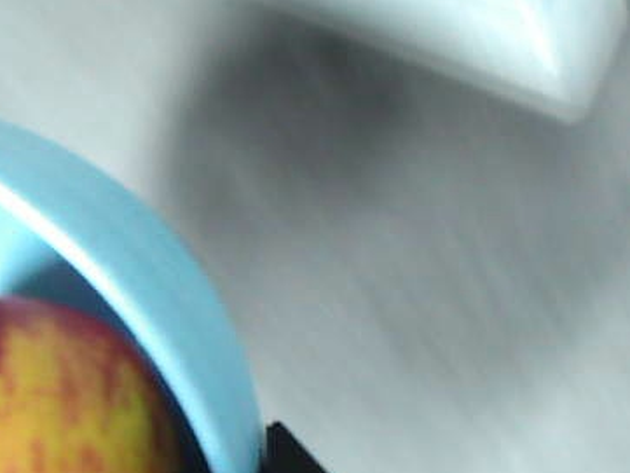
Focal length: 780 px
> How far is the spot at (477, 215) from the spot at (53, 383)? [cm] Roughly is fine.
around 11 cm
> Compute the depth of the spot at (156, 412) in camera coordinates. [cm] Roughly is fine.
around 11 cm
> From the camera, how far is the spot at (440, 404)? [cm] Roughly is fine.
around 19 cm
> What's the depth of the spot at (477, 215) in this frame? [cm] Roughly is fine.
around 18 cm
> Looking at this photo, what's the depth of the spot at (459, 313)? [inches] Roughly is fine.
around 7 in
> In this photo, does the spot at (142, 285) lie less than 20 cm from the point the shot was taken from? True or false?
true
